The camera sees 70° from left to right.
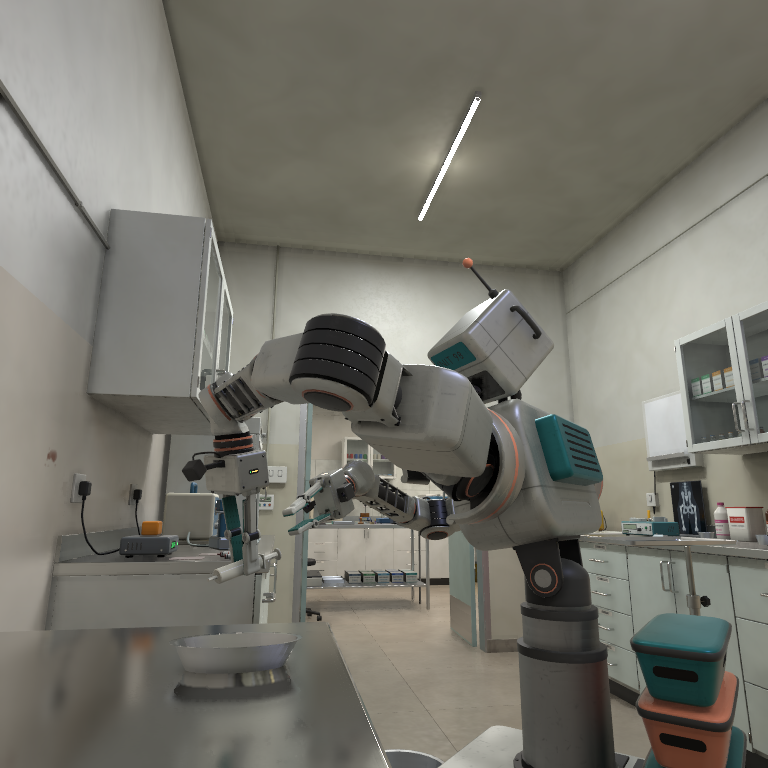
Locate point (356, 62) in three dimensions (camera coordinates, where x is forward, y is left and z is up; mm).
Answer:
(2626, 133, 1554)

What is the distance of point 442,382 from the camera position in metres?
0.682

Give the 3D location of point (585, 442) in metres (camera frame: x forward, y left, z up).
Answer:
(1.126, -0.418, -0.121)

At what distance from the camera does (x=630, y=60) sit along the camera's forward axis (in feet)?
8.556

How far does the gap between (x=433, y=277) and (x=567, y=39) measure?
7.529 ft

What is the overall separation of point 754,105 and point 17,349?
3.548 m

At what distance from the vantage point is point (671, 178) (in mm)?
3527

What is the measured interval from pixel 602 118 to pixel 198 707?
3316mm

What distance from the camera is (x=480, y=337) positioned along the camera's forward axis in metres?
1.088

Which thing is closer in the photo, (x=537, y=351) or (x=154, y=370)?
(x=537, y=351)

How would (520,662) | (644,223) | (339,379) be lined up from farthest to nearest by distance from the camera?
1. (644,223)
2. (520,662)
3. (339,379)

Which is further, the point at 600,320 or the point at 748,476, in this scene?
the point at 600,320

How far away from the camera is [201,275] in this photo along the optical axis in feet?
5.858

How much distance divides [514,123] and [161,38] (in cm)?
182.5

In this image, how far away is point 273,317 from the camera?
168.95 inches

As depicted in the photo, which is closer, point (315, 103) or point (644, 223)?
point (315, 103)

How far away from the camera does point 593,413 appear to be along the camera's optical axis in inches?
169.47

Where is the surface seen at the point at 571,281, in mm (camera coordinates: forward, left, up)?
(4736, -1635, 894)

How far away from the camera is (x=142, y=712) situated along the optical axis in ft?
1.965

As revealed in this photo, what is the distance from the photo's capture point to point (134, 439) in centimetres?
220.0

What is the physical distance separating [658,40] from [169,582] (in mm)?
2993

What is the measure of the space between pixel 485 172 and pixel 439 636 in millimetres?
3637

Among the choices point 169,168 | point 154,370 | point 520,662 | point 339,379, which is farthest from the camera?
point 169,168
